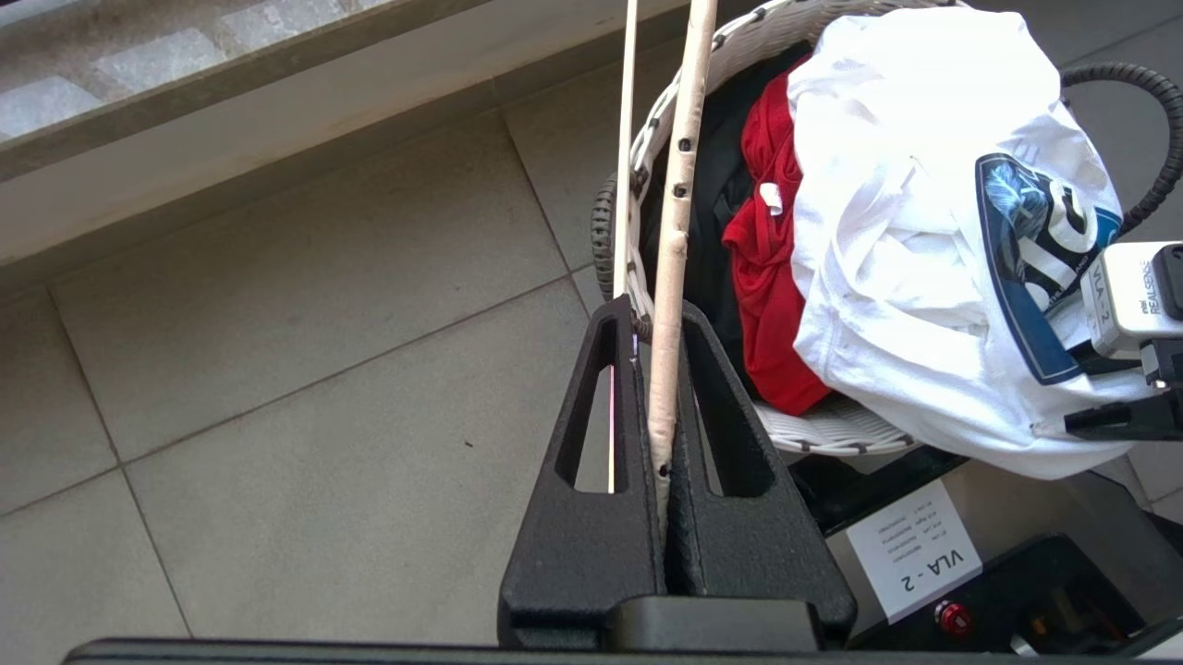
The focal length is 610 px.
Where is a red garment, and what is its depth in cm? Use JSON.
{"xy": [758, 236], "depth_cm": 45.0}
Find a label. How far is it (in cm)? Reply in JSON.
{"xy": [913, 546], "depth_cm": 53.4}
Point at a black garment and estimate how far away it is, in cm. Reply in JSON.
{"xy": [725, 186], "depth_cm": 47.1}
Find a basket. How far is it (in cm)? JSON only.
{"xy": [839, 430], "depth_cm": 48.1}
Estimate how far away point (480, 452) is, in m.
0.75
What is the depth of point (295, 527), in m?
0.73
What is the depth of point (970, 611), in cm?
53.5
